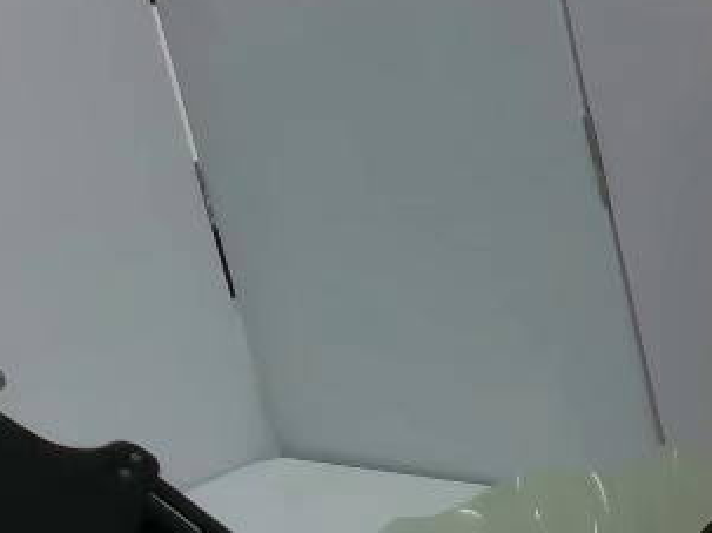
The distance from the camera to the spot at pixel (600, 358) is 29.6 inches.
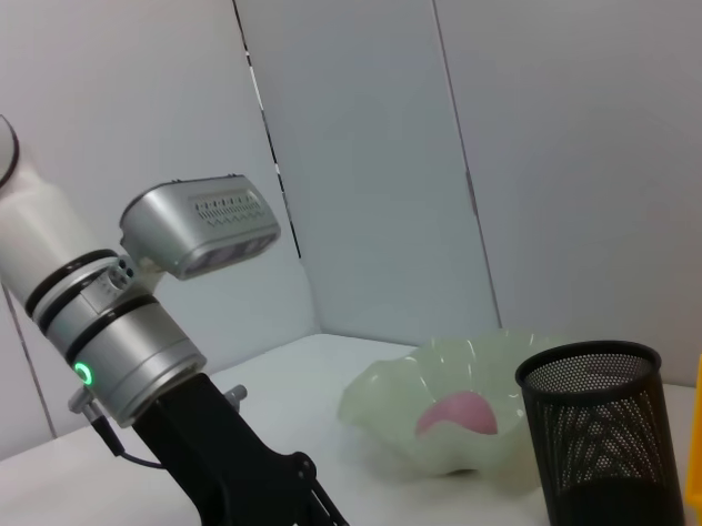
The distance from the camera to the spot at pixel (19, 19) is 33.4 inches.
